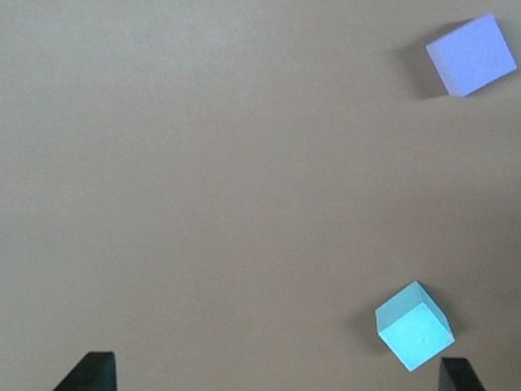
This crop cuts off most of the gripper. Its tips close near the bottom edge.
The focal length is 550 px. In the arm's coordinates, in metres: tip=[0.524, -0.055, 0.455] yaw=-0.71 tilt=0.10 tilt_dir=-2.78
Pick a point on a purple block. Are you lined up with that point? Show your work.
Purple block: pixel (470, 57)
Going straight down, the gripper lands at: (324, 160)
Error right in the picture ≈ 0.145 m
Error up in the picture ≈ 0.107 m
Picture right, in the arm's axes = (cos(yaw), sin(yaw)) = (cos(-0.71), sin(-0.71)) = (0.758, -0.652)
Picture up, in the arm's axes = (-sin(yaw), cos(yaw)) = (0.652, 0.758)
Move = error right * picture right + error up * picture up = 0.145 * (0.758, -0.652) + 0.107 * (0.652, 0.758) = (0.180, -0.013) m
New position = tip + move = (0.524, -0.055) + (0.180, -0.013) = (0.704, -0.068) m
Length of the move = sqrt(0.180^2 + (-0.013)^2) = 0.180 m
Lined up (within 0.02 m)? 0.180 >= 0.02, so no
